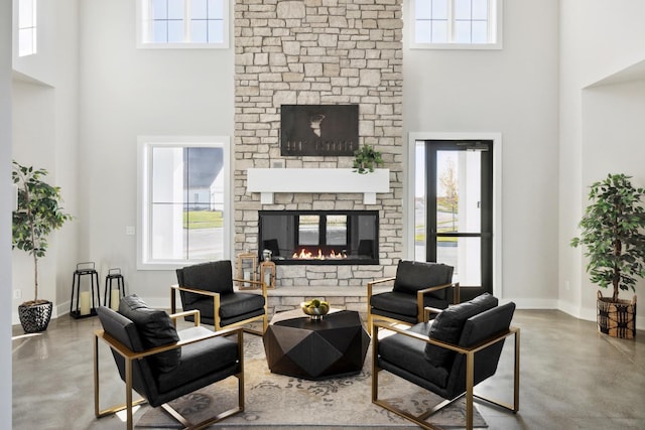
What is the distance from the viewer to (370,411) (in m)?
3.02

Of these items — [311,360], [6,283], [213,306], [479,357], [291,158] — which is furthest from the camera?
[291,158]

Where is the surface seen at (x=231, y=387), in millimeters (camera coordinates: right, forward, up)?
(-733, 3420, -1385)

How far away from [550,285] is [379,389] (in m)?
3.81

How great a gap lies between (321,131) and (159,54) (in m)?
2.51

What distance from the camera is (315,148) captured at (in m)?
5.80

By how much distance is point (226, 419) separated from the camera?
9.52 feet

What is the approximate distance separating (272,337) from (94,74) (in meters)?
4.67

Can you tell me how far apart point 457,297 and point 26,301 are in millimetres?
5067

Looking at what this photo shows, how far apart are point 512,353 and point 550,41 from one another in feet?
14.4

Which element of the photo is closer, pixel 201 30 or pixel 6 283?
pixel 6 283

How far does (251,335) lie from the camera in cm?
473

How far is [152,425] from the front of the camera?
112 inches

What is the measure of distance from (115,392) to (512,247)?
5.16 metres

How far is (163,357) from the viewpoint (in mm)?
2670

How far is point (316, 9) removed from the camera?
5793mm

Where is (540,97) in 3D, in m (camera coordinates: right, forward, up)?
(3.05, 5.95, 1.65)

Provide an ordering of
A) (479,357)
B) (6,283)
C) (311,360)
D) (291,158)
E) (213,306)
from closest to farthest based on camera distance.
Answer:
(6,283) < (479,357) < (311,360) < (213,306) < (291,158)

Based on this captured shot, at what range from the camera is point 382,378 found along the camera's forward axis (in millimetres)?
3604

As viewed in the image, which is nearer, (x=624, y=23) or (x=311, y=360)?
(x=311, y=360)

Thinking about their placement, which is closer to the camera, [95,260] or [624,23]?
[624,23]

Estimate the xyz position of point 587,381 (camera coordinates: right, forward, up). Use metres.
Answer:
(2.21, 3.55, -1.39)

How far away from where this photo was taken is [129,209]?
6000 mm
